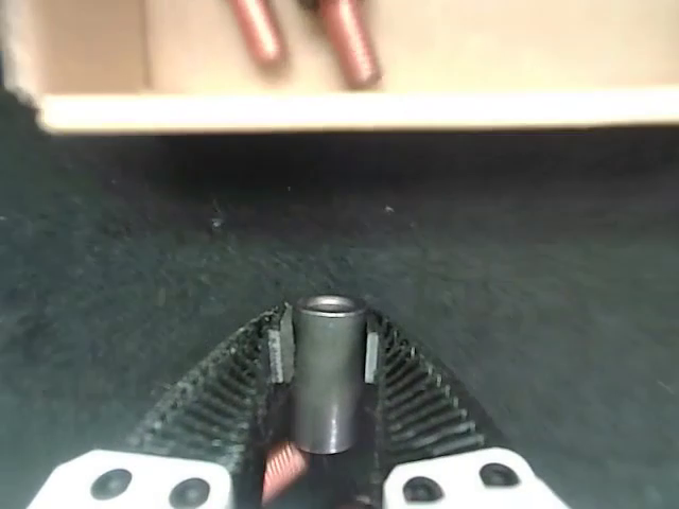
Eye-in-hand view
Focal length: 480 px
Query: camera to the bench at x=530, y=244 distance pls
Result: 13.8 centimetres
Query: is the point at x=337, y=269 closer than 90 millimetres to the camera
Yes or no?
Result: no
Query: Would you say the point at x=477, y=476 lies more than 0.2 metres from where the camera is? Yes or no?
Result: no
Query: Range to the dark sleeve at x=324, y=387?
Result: 12.4 centimetres
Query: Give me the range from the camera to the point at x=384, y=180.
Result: 14.1 centimetres
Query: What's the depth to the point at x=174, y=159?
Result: 14.8 centimetres
